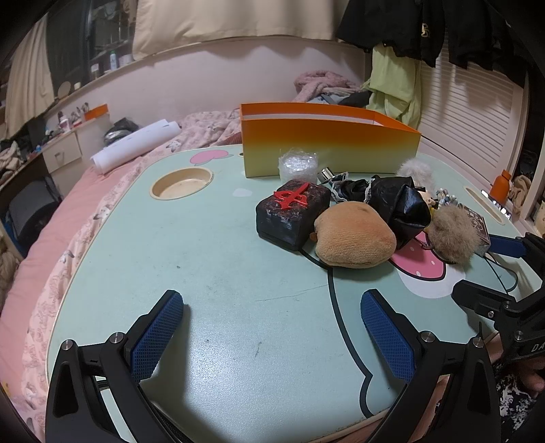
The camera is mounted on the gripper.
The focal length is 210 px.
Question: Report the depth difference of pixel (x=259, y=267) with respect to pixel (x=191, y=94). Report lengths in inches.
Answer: -36.4 in.

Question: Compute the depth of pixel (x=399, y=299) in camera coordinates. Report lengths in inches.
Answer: 4.3 in.

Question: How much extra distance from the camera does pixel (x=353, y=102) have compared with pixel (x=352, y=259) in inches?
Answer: 26.1 in.

